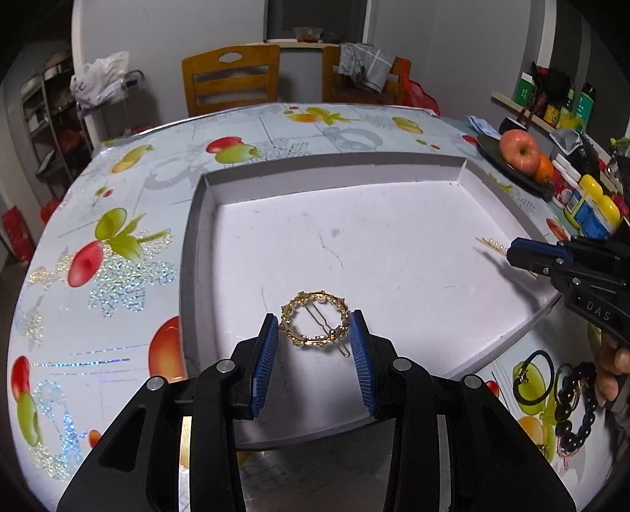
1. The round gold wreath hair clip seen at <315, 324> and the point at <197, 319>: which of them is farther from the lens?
The round gold wreath hair clip seen at <315, 324>.
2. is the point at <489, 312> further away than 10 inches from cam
No.
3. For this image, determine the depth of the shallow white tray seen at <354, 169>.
8.6 inches.
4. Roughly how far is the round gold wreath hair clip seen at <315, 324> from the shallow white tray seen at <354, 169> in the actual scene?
5.9 inches.
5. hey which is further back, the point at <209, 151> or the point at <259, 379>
The point at <209, 151>.
